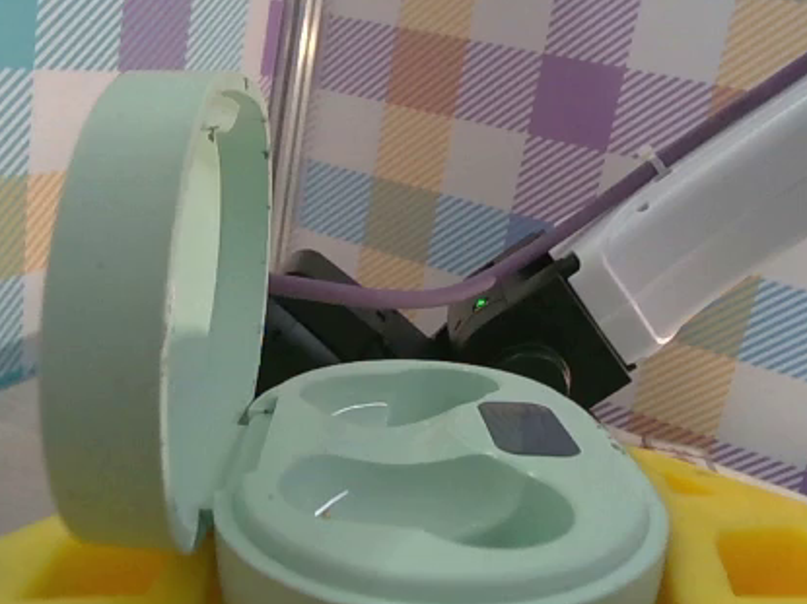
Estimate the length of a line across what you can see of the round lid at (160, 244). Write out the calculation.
True size ≈ 3.8 cm
Opposite edges: (126, 542), (181, 74)
Size in the image = √((181 - 126)² + (542 - 74)²) = 471 px
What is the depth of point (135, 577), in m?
0.065
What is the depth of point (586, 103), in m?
0.798
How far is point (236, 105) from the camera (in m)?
0.079
